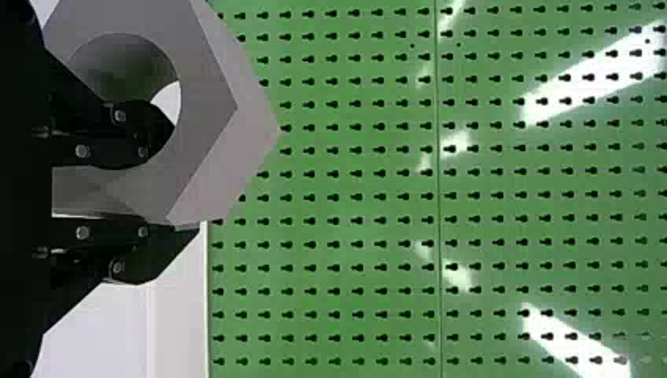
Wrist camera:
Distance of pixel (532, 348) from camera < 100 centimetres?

yes

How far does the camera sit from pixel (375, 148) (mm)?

approx. 750 millimetres

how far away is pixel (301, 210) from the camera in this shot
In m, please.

approx. 0.719 metres

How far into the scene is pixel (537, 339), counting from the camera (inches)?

approx. 27.3 inches

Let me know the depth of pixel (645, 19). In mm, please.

approx. 711 millimetres

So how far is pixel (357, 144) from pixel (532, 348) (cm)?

approx. 55.7 centimetres

